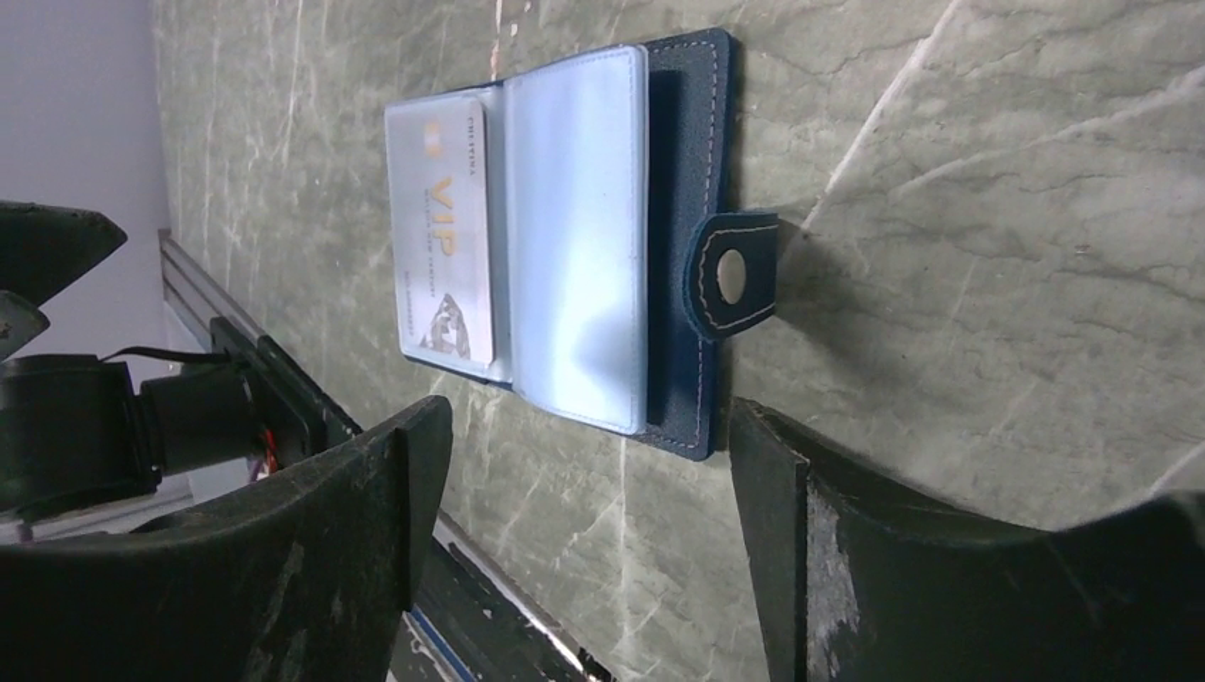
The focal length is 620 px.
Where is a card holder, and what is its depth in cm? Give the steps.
Location: (608, 235)
Edge pixels: (573, 57), (598, 427)
Size in the image = sqrt((598 - 573)^2 + (427 - 57)^2) = 371 px
Physical size ≈ 9.6 cm
Distance = focal length * physical size / size in the image = 620 * 9.6 / 371 = 16.0 cm
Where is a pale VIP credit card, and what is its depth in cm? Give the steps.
Location: (436, 128)
Edge pixels: (435, 101), (444, 352)
Size in the image = sqrt((444 - 435)^2 + (352 - 101)^2) = 251 px
Physical size ≈ 8.8 cm
Distance = focal length * physical size / size in the image = 620 * 8.8 / 251 = 21.7 cm
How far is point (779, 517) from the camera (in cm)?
10.4
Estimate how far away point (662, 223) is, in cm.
15.3
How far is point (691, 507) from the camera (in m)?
0.169
